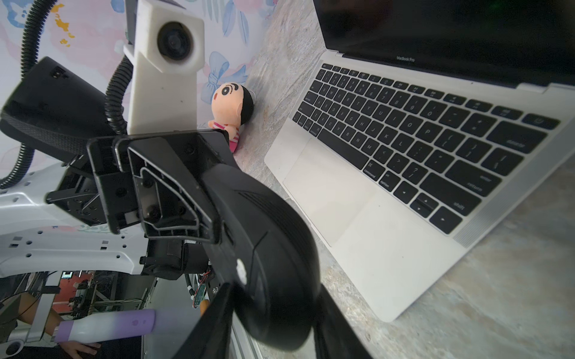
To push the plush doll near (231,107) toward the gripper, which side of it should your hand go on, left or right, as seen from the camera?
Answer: left
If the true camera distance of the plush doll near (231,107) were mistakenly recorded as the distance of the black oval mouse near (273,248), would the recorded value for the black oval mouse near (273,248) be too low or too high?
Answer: too high
